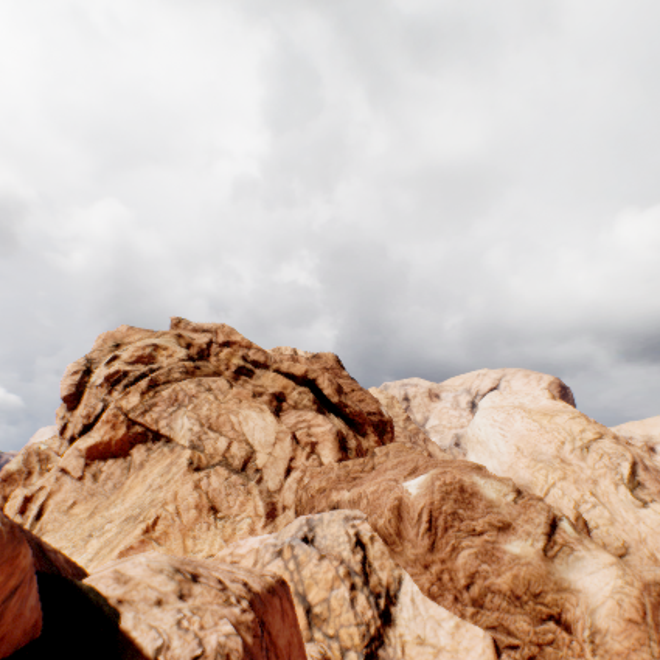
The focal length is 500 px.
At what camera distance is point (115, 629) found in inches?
246

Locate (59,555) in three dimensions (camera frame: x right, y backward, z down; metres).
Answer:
(-4.46, -8.07, 3.79)

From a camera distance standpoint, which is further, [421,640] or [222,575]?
[421,640]

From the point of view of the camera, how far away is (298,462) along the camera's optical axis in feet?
131

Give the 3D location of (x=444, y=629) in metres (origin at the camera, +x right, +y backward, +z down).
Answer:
(6.05, -24.96, 15.94)

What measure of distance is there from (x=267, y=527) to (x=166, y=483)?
7.75 meters

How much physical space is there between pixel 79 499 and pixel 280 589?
31.4 metres

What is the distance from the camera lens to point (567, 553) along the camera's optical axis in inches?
1026

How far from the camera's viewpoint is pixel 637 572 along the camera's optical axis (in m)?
25.2

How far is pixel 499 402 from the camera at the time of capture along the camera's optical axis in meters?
45.6

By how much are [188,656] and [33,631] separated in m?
2.18

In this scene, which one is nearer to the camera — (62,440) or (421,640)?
(421,640)

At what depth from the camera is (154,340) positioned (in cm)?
4413

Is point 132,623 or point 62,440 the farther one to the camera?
point 62,440

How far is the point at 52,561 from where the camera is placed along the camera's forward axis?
7524 millimetres

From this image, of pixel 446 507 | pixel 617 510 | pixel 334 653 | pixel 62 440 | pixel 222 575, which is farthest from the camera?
pixel 62 440

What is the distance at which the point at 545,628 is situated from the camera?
23900 mm

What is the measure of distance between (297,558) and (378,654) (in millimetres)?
6305

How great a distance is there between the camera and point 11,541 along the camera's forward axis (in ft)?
14.5

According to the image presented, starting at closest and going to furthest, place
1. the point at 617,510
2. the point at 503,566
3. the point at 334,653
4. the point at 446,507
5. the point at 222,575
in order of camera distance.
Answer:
1. the point at 222,575
2. the point at 334,653
3. the point at 503,566
4. the point at 446,507
5. the point at 617,510

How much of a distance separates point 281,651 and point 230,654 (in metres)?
2.98

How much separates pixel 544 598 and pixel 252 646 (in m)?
23.1

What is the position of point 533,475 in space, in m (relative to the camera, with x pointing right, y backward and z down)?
(14.65, -34.75, 10.76)
